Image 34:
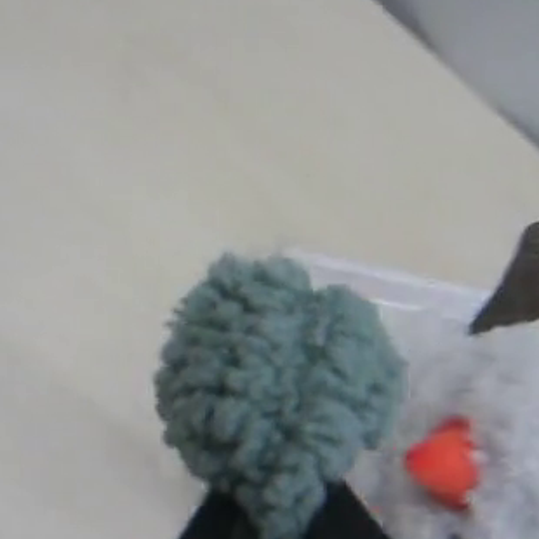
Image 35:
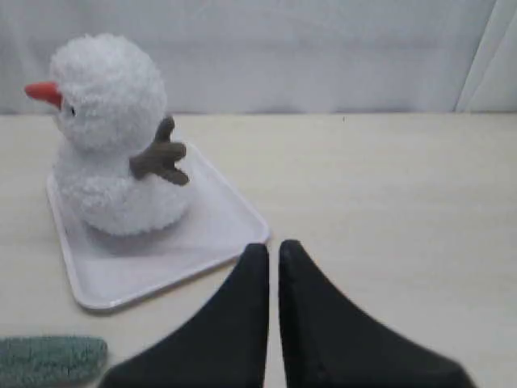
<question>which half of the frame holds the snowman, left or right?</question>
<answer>Left</answer>
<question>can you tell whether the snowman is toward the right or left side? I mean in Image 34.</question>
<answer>Right</answer>
